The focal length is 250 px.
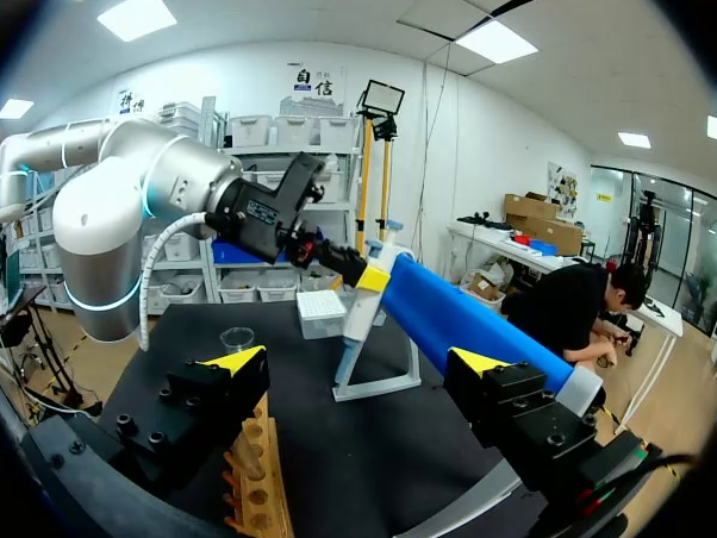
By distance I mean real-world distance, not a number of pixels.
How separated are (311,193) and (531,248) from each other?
6.461 ft

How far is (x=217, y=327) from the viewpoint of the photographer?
56.8 cm

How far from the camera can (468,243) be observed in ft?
9.091

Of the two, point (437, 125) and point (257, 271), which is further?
point (437, 125)

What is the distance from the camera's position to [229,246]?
1.618 metres

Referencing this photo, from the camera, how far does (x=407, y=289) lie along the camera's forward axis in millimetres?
273

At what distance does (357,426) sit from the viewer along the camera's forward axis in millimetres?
345

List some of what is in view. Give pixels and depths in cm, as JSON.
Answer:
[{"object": "pipette", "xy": [356, 304], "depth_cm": 28.5}]

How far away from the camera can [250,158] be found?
1.882 m

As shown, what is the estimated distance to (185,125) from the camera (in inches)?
52.56

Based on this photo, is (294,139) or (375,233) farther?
(375,233)

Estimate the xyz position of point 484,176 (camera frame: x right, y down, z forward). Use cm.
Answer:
(154.8, -112.8, 266.8)

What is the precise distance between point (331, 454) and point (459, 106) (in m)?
3.194

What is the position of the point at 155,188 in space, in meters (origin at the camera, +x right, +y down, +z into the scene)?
(-0.200, -0.078, 0.178)

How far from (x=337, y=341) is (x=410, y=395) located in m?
0.224

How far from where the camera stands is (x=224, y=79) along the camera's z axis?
5.282 feet

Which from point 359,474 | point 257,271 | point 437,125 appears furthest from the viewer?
point 437,125

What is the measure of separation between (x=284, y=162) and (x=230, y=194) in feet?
6.607
